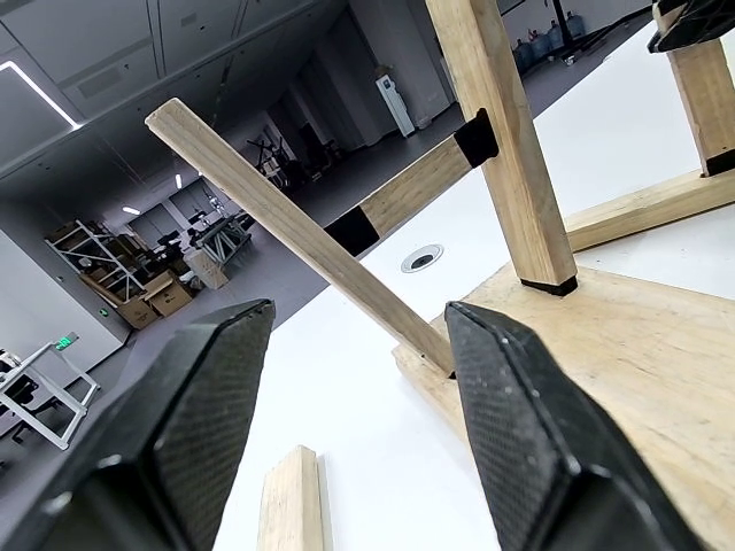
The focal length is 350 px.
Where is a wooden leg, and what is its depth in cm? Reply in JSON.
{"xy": [172, 123], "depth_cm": 16.2}
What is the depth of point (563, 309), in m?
0.21
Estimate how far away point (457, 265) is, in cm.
37.8
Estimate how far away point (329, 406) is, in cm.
30.0
